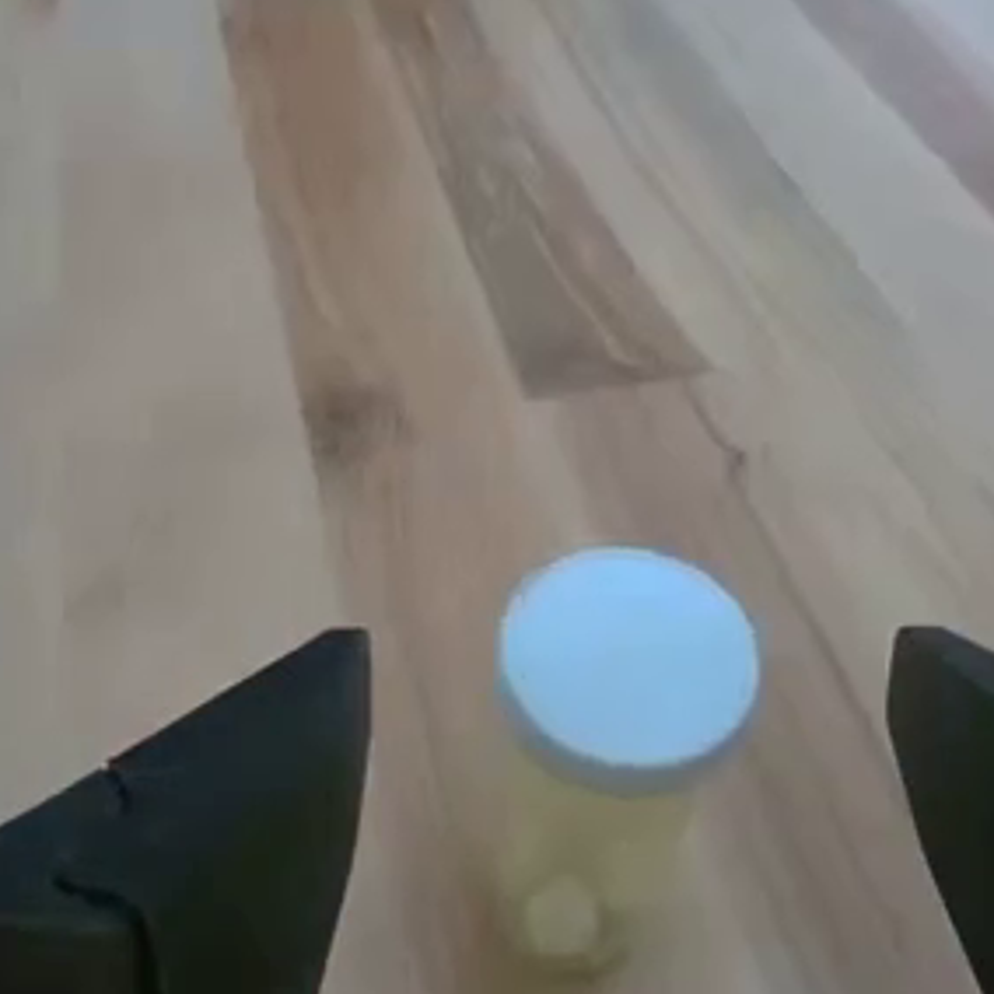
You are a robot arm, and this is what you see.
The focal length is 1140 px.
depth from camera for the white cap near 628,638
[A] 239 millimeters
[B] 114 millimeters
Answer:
B
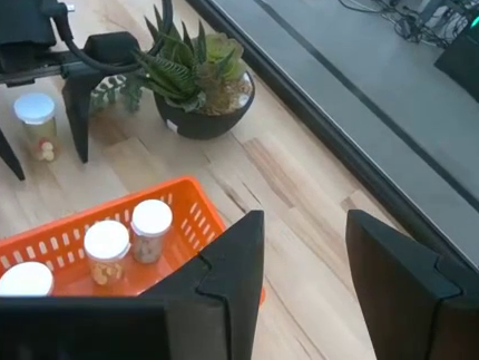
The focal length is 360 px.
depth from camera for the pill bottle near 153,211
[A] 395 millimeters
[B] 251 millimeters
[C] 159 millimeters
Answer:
B
